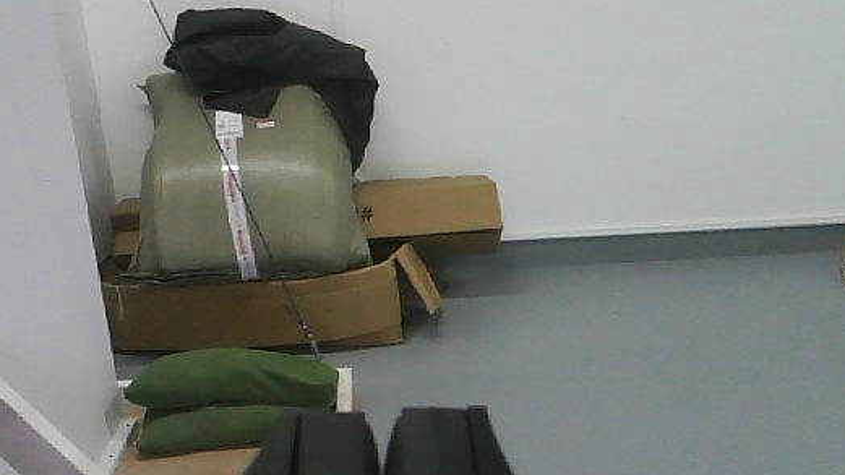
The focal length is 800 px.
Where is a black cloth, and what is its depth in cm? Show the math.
Pixel: (273, 46)
Edge pixels: (174, 31), (373, 115)
Size in the image = √((373 − 174)² + (115 − 31)²) = 216 px
Physical size ≈ 60.6 cm
Depth = focal length × physical size / size in the image = 800 × 60.6 / 216 = 224.4 cm
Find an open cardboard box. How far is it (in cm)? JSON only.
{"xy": [261, 315], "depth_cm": 215.6}
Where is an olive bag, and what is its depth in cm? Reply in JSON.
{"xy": [252, 175], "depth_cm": 208.9}
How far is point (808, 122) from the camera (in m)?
2.602
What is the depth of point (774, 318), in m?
2.289
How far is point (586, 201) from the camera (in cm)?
268.5
